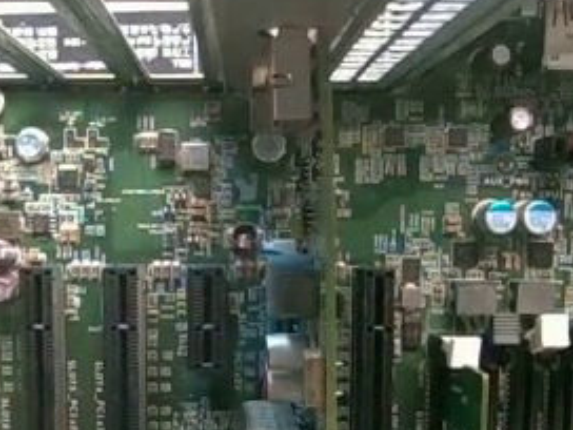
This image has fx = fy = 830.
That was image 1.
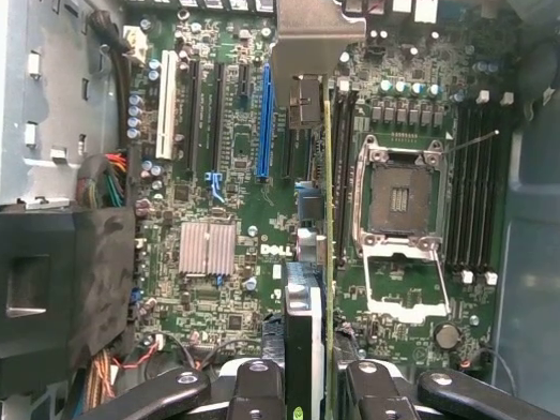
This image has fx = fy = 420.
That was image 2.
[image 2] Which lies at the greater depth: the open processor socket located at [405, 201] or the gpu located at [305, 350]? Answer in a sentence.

Comparing the gpu located at [305, 350] and the open processor socket located at [405, 201], the more distant object is the open processor socket.

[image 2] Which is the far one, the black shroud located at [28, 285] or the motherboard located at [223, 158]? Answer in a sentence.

Looking at the black shroud located at [28, 285] and the motherboard located at [223, 158], the one further back is the motherboard.

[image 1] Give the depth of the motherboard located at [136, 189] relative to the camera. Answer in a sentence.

Relative to the camera, the motherboard located at [136, 189] sits at a depth of 20.5 centimeters.

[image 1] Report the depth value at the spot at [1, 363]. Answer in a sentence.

Relative to the camera, the spot at [1, 363] sits at a depth of 20.2 centimeters.

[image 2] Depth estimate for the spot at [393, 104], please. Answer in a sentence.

The range from the camera to the spot at [393, 104] is 35.0 centimeters.

